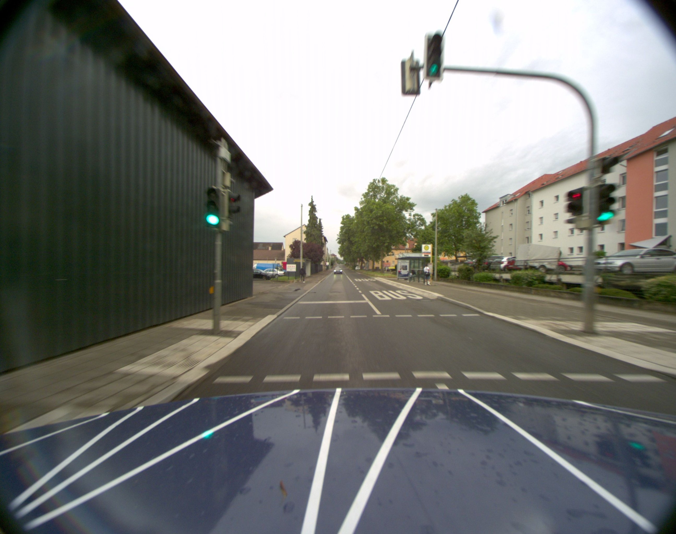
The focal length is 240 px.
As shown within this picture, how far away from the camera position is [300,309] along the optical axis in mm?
9721

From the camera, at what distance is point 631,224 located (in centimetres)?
2500

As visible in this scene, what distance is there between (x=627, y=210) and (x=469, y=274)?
19.5m

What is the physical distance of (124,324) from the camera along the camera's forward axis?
4737mm

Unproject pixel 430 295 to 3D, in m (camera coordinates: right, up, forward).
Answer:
(4.65, -1.30, 12.08)

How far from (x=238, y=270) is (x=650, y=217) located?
3838cm

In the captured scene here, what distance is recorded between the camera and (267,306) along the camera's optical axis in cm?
978

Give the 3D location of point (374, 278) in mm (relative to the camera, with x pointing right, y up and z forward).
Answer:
(4574, -1173, 30899)

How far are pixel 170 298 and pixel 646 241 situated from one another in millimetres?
39526

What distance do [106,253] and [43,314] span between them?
4.31ft

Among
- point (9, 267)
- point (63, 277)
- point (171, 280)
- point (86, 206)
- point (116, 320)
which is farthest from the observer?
point (171, 280)

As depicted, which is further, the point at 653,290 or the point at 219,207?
the point at 653,290

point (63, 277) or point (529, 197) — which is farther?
point (529, 197)

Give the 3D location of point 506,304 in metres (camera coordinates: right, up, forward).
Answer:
(6.92, -1.46, 9.82)

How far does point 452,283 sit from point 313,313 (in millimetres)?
19909

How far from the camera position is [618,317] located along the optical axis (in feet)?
27.3

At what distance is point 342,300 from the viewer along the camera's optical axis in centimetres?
1187

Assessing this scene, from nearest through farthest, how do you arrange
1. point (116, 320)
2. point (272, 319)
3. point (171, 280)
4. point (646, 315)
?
1. point (116, 320)
2. point (171, 280)
3. point (272, 319)
4. point (646, 315)

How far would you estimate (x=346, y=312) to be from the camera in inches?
353

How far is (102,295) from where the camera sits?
169 inches

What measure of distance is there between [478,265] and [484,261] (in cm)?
58

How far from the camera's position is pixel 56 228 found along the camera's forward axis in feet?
11.8
